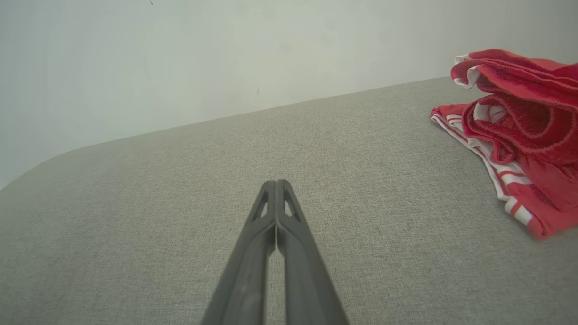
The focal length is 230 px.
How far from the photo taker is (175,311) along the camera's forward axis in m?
0.17

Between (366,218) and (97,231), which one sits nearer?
(366,218)

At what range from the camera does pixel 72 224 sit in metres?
0.26

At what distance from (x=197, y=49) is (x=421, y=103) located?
526 millimetres

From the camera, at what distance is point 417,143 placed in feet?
0.86

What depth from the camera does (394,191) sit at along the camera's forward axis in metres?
0.21

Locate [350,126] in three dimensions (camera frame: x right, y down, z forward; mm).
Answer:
(84, -48, 321)

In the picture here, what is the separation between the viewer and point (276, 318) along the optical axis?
149 mm

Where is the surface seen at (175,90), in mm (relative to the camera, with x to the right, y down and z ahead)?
(-310, -197, 642)

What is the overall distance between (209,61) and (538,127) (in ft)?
2.06

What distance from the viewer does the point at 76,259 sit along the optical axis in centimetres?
22.1

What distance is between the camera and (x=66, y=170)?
1.350ft

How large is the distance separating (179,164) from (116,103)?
0.51 metres

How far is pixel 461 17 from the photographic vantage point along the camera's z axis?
537 millimetres

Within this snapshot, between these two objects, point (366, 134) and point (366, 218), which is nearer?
point (366, 218)

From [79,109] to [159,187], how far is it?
2.073 ft

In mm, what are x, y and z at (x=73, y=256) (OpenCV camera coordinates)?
(-228, 99, 225)

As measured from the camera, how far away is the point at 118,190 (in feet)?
1.00

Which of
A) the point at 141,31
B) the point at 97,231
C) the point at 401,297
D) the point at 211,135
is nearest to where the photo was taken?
the point at 401,297

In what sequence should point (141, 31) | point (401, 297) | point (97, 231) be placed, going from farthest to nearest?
point (141, 31)
point (97, 231)
point (401, 297)

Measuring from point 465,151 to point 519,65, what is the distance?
0.08 metres

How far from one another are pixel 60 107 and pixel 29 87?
0.10 metres
